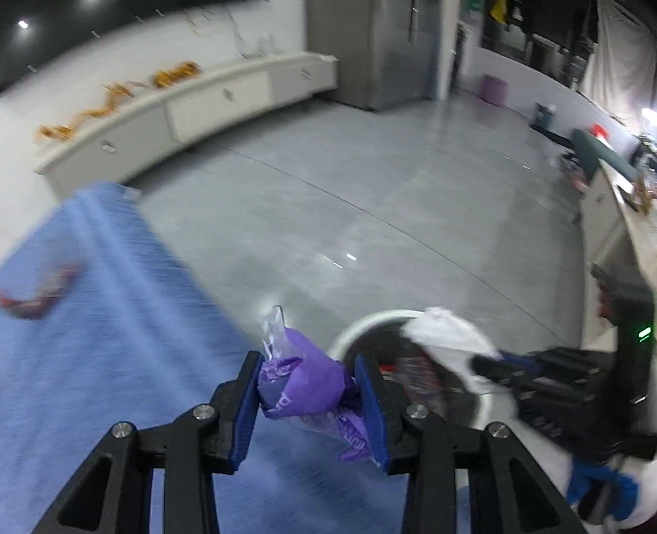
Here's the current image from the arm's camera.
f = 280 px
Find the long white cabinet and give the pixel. (185, 112)
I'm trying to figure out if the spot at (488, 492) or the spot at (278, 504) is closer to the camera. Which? the spot at (488, 492)
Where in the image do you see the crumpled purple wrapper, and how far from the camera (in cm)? (303, 384), 8.5 cm
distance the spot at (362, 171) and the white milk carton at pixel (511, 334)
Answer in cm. not visible
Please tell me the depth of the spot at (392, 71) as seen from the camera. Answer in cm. about 159.2 cm
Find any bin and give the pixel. (360, 328)
